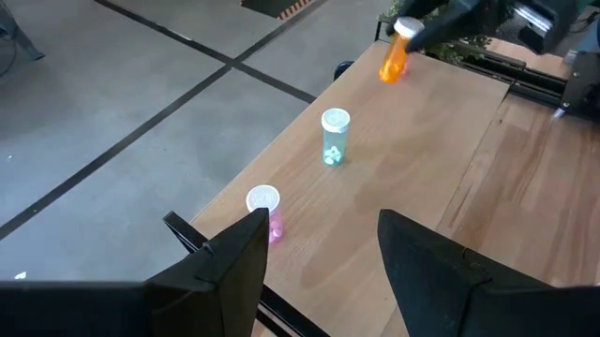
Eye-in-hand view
**In a horizontally mirrored copy of this shot, the pink bottle at pixel (263,195) sits on which side of the small orange white-capped medicine bottle at pixel (409,26), left or right? Format: JSON**
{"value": "right"}

**If your eyes travel up the frame, which of the small orange white-capped medicine bottle at pixel (409,26) or the pink bottle at pixel (263,195) is the final one they meet? Format: JSON**
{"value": "the small orange white-capped medicine bottle"}

**To centre the small orange white-capped medicine bottle at pixel (409,26) by trimming the frame, which side should I trim, right or left? Format: JSON**
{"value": "left"}

**With y pointing up, when moving the mouse from the pink bottle at pixel (263,195) to the small orange white-capped medicine bottle at pixel (409,26), is the vertical offset positive or negative? Format: JSON**
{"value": "positive"}

